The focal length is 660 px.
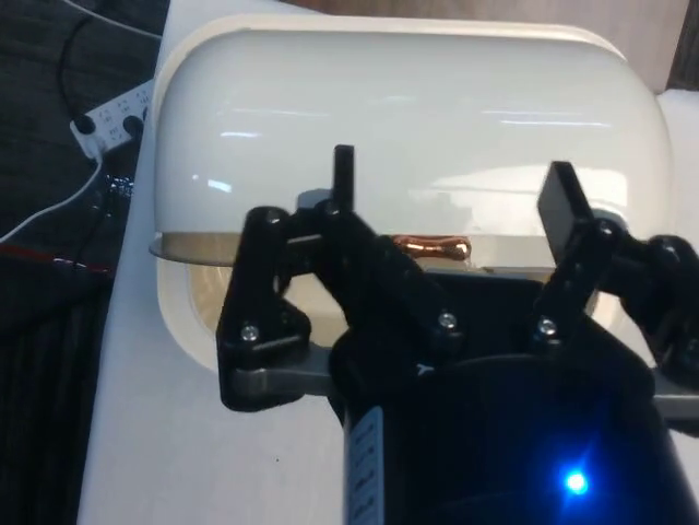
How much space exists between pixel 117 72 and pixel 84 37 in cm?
9.3

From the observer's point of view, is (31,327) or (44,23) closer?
(31,327)

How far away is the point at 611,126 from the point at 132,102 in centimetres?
119.1

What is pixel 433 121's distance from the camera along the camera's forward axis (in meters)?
0.366

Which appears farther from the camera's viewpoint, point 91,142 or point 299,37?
point 91,142

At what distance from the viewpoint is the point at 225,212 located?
0.357 meters

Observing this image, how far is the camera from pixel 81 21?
1.359 m

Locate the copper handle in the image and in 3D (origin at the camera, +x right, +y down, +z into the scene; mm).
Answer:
[431,247], at (42, -14, 344)

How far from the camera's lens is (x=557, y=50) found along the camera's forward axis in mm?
391

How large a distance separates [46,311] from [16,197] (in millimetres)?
434

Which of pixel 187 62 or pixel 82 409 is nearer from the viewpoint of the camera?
pixel 187 62

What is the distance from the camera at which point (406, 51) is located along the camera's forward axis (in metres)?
0.382

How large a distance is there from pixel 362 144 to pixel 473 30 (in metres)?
0.153

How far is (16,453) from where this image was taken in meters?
1.371

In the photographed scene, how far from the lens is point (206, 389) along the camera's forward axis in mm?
642

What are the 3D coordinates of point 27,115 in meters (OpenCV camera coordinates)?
(-0.667, -0.327, 1.382)

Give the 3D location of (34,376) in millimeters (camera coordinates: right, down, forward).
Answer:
(-642, 207, 1356)

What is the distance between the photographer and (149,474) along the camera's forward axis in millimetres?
650
